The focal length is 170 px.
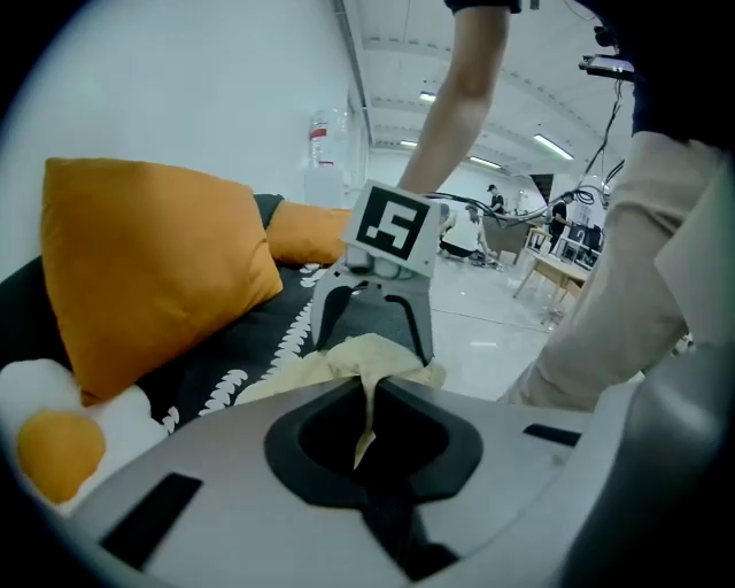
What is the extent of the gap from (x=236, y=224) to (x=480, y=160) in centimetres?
702.9

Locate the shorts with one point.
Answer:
[365,358]

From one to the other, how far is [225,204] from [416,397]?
19.76 inches

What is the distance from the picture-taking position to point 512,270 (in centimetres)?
218.3

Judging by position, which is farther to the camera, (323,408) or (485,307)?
(485,307)

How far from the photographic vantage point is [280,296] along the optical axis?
1.486 feet

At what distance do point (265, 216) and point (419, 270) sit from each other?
29.73 inches

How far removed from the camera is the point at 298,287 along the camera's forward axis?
1.630 feet

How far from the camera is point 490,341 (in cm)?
91.7

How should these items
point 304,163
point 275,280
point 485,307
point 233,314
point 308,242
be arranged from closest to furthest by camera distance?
point 233,314 → point 275,280 → point 308,242 → point 304,163 → point 485,307

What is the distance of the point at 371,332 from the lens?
36.9cm

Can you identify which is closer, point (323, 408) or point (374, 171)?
point (323, 408)

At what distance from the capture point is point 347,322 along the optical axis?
0.39m

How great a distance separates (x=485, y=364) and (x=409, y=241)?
95.8 centimetres

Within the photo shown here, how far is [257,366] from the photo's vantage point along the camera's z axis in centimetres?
26.8

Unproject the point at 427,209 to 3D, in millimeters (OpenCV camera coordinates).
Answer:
(51, -70, 131)

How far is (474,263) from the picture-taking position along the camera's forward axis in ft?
7.08

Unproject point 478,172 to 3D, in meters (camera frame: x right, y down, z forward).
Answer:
(3.737, -4.013, 4.472)
